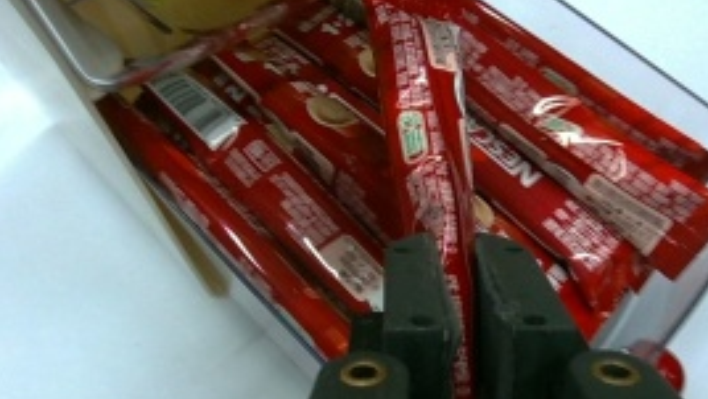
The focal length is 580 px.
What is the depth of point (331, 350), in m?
0.125
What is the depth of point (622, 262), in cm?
16.1
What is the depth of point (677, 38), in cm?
27.2
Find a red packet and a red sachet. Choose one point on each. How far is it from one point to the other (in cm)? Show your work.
Red packet: at (223, 220), depth ≈ 13.7 cm
Red sachet: at (326, 241), depth ≈ 14.0 cm
Gap in the image plane ≈ 2.5 cm
Depth gap = 14.0 − 13.7 = 0.3 cm
Straight-line distance = √(gap in the image plane² + depth gap²) = √(2.5² + 0.3²) = 2.5 cm
